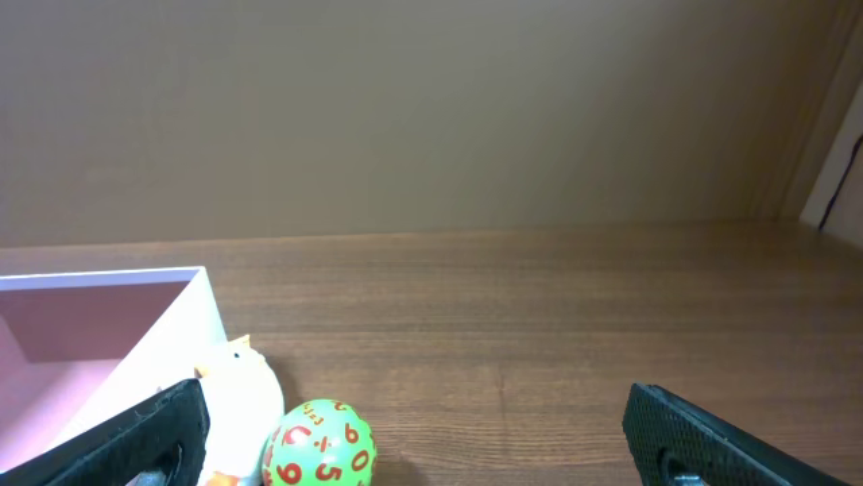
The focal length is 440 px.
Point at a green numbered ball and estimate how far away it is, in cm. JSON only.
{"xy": [321, 450], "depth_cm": 23.6}
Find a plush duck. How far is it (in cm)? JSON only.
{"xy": [244, 397], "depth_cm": 27.4}
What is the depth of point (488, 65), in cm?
54.5
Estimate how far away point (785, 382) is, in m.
0.35
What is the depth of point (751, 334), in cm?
40.6
